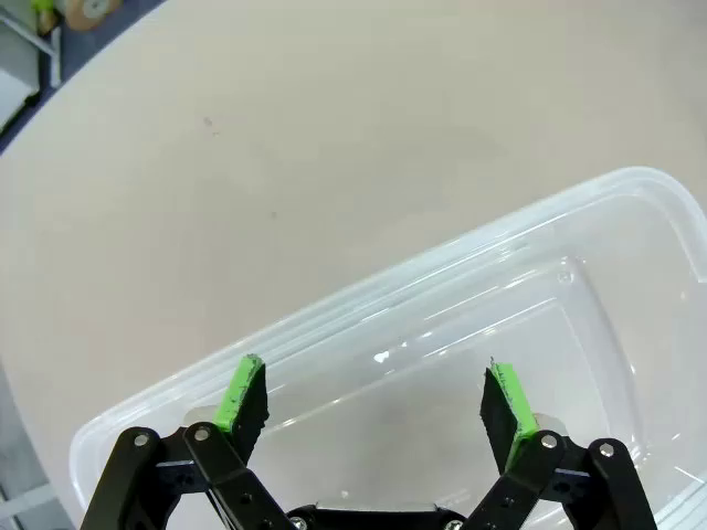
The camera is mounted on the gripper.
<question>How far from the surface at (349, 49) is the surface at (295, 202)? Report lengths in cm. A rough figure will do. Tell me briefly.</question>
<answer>approx 12 cm</answer>
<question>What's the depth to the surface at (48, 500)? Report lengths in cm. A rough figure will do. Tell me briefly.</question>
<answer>That's 27 cm.</answer>
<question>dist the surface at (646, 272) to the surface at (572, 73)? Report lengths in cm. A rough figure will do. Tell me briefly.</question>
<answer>Around 15 cm, point to point.</answer>
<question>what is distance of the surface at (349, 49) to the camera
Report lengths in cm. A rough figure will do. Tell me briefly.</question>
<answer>26 cm from the camera.</answer>
